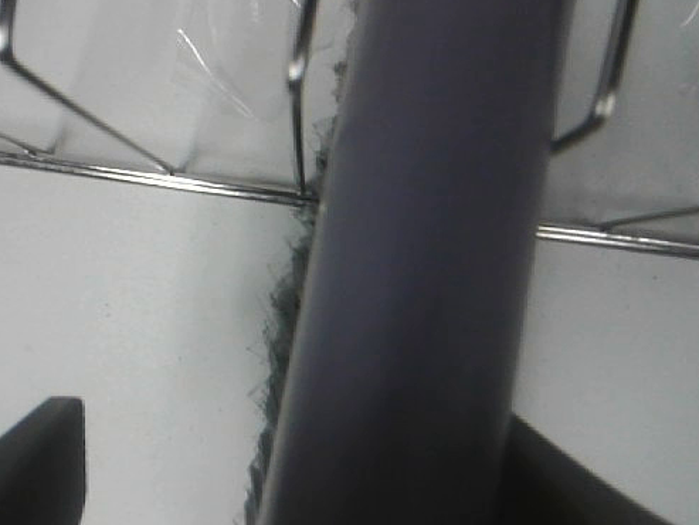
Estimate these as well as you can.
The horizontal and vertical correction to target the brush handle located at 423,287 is 2.1 cm to the right and 3.4 cm up.
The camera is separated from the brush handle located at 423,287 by 9.7 cm.
